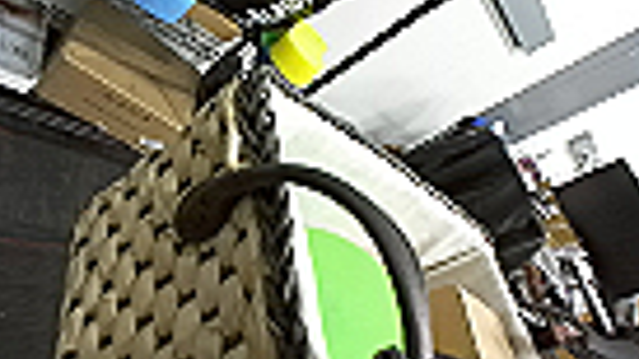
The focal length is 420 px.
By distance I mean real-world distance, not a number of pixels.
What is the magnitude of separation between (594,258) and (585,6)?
1.129 metres

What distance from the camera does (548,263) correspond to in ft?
6.192

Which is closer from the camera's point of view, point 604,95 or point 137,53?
point 137,53

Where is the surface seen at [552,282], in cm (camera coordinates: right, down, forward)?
(102.3, 45.1, 179.4)

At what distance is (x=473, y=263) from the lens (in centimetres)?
49.1

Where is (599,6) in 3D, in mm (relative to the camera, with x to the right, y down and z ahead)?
(1061, -655, 1564)

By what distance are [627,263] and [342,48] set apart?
1576mm

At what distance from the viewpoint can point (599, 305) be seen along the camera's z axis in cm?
235.4

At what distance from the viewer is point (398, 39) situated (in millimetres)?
1524

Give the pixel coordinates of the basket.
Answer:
(165,268)

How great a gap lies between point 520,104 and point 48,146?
6.456 feet

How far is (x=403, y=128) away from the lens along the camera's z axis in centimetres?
205.9

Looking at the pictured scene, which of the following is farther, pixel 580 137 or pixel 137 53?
pixel 580 137

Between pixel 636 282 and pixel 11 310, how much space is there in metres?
2.232

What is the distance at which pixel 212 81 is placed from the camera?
1.230m

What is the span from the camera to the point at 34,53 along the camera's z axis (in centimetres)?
94.8

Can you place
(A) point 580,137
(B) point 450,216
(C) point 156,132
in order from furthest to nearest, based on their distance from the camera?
(A) point 580,137
(C) point 156,132
(B) point 450,216

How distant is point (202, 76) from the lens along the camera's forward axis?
1.268 meters
